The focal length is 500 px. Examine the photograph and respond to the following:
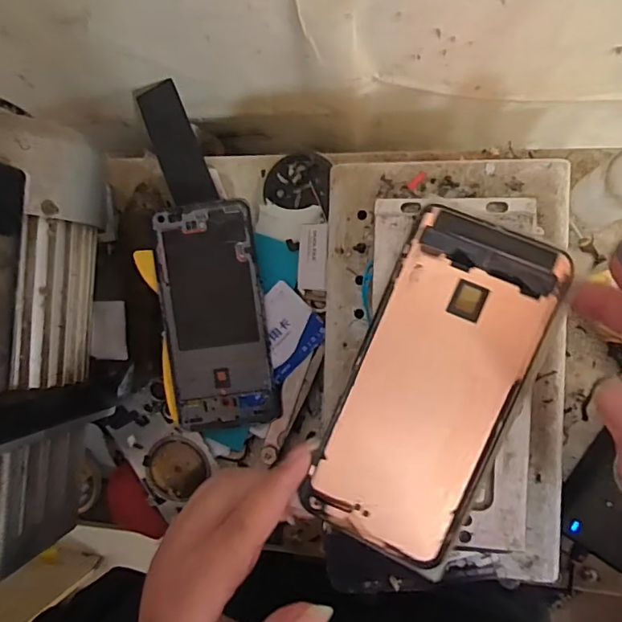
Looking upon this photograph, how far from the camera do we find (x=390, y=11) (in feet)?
1.01

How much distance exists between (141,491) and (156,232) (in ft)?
0.68

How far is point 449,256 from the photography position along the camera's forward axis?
9.38 inches

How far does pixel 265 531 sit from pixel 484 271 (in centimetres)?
15.8

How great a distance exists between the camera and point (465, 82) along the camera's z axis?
0.39 metres

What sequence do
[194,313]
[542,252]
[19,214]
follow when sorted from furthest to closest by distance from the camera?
[194,313] > [19,214] > [542,252]

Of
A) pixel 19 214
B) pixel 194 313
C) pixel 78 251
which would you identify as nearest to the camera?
pixel 19 214

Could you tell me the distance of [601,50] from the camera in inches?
13.13

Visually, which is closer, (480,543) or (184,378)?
(480,543)

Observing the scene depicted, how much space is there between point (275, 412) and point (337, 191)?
6.61 inches

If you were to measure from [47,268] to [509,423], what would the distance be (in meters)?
0.28

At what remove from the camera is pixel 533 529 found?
0.925 ft

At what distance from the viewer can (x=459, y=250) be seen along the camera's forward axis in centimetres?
23.7

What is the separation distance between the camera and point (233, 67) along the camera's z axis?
1.262ft

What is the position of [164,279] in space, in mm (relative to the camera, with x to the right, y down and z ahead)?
(-107, -23, 367)

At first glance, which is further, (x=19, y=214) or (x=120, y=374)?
(x=120, y=374)

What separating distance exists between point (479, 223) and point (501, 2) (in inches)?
6.09

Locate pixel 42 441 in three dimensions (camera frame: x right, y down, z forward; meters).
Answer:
(-0.164, 0.080, 0.308)

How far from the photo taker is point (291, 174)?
383 mm

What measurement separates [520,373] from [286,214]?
211mm

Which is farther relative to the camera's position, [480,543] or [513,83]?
[513,83]

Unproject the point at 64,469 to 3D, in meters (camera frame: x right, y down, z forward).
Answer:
(-0.162, 0.104, 0.331)

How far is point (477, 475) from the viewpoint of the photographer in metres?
0.24
